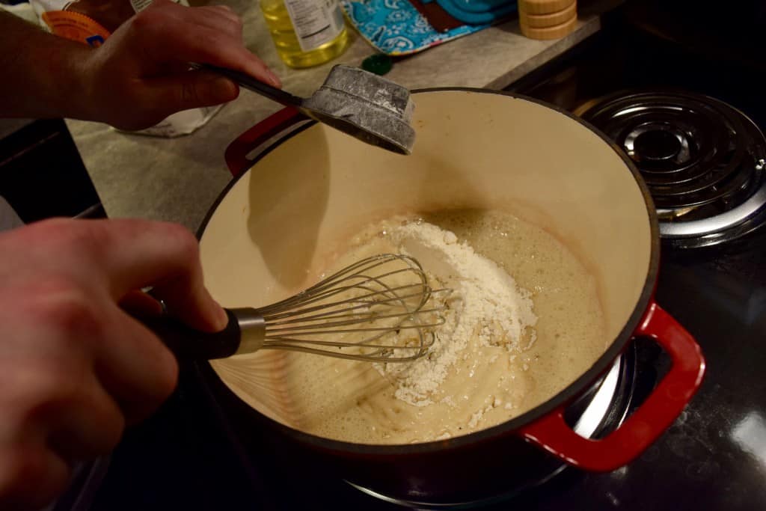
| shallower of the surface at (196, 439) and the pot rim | the pot rim |
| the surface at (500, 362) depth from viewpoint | 0.530 m |
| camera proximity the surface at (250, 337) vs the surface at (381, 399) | the surface at (250, 337) |
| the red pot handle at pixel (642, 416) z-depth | 0.383 m |
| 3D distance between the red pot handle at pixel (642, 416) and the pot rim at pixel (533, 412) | 0.055 m |
